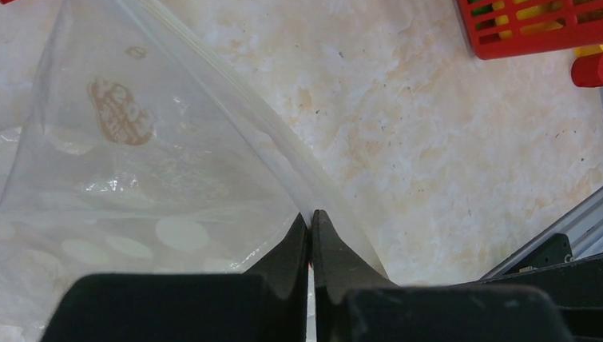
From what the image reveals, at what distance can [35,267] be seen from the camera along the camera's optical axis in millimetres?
247

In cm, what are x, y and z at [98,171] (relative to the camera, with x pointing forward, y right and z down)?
(25.8, -15.0, 0.0)

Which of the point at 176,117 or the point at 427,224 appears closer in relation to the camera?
the point at 176,117

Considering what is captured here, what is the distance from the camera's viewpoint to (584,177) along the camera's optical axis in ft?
1.547

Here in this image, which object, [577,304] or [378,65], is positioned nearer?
[577,304]

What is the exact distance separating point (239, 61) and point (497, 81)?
30.5cm

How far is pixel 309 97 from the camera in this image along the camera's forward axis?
318mm

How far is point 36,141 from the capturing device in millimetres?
245

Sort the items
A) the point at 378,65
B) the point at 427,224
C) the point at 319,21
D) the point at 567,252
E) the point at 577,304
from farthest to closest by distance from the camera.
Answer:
the point at 567,252 > the point at 427,224 > the point at 378,65 > the point at 319,21 > the point at 577,304

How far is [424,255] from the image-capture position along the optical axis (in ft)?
1.239

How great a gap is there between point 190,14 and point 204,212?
0.526 feet

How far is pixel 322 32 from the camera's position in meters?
0.318

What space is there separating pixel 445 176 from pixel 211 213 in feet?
0.835

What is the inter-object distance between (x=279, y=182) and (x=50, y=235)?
0.174 m

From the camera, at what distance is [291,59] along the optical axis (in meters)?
0.310

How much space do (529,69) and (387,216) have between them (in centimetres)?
26.7

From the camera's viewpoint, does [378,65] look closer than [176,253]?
No

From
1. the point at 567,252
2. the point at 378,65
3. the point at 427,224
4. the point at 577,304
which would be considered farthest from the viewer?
the point at 567,252

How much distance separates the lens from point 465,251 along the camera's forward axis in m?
0.399

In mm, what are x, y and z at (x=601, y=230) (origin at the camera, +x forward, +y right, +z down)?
(488, 443, 88)

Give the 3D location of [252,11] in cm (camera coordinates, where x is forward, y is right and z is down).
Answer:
(29.5, -4.1, -13.6)

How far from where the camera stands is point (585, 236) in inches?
18.77

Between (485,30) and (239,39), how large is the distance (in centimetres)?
24.9
